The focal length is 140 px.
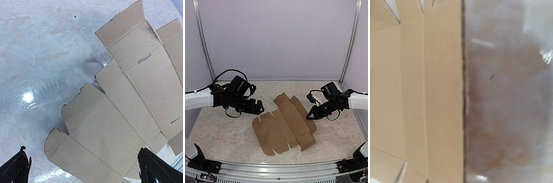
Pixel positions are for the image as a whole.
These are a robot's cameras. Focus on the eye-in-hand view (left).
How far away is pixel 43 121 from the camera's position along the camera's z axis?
0.218m

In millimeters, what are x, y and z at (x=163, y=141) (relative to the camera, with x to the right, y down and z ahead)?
(187, 128, 298)

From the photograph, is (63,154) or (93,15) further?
(93,15)

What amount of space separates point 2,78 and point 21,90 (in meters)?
0.043

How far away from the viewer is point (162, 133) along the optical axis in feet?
0.957

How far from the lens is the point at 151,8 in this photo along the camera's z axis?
0.380 meters

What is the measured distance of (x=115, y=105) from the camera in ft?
0.775

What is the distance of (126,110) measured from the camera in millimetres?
247

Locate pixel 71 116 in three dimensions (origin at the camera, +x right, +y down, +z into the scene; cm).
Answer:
(-3.1, 3.8, 19.9)

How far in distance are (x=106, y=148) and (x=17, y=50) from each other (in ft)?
0.808

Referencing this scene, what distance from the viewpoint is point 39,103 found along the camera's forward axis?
0.721ft

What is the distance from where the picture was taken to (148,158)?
0.266 feet

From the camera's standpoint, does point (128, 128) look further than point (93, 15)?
No

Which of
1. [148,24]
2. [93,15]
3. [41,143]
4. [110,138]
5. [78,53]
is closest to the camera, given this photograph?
[148,24]

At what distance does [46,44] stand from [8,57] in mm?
77

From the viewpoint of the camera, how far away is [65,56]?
0.816 feet

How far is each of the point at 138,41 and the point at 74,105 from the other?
14.5 centimetres
